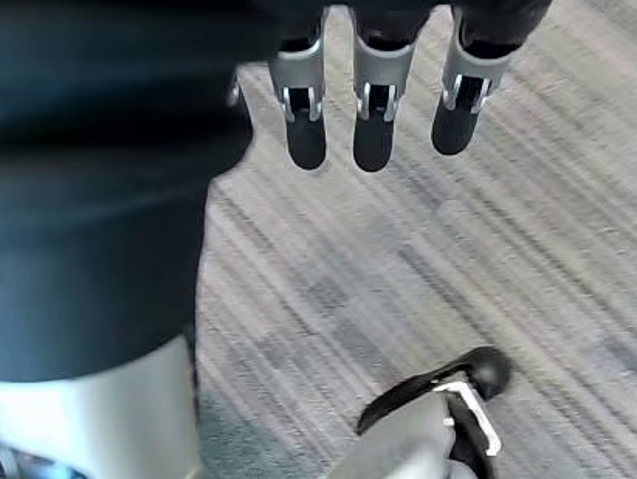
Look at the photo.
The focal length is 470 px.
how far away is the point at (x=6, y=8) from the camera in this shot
49 mm
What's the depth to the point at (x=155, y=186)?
63 mm
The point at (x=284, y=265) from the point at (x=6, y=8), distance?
612 mm
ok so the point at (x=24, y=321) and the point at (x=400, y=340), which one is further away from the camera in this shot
The point at (x=400, y=340)
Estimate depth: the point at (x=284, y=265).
657 mm
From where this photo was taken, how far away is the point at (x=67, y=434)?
74 mm
